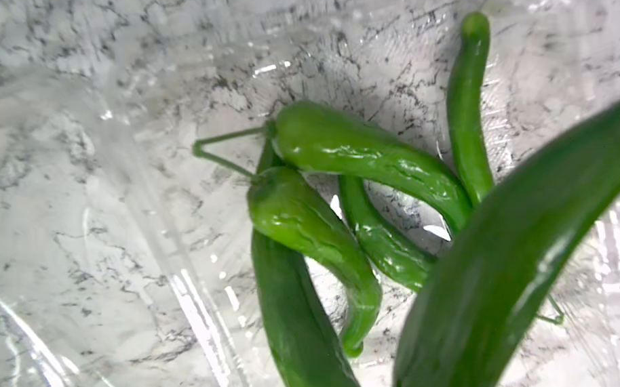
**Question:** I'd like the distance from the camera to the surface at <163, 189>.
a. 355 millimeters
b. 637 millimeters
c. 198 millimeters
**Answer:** c. 198 millimeters

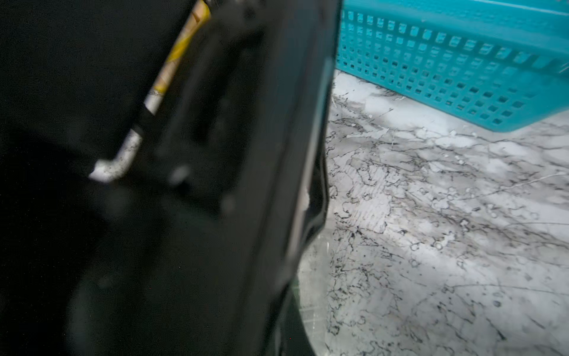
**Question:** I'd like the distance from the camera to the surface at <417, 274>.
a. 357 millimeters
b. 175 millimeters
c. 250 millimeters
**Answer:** b. 175 millimeters

